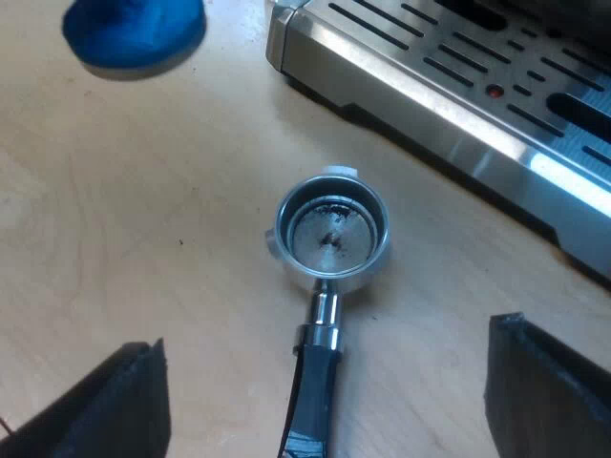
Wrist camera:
**please estimate depth for the blue tamper at <133, 33>
(Unit: cm) Roughly is fine. Number only.**
19

**depth from camera for point <422, 288>
(Unit: cm) Roughly is fine. Number only.**
35

**How far off is point <318, 337> from whoever took this picture? (Unit: cm) Roughly is fine. Number only.**
29

**Would you say point <177, 258> sits under 80 cm away from the camera? (Y/N)**
Y

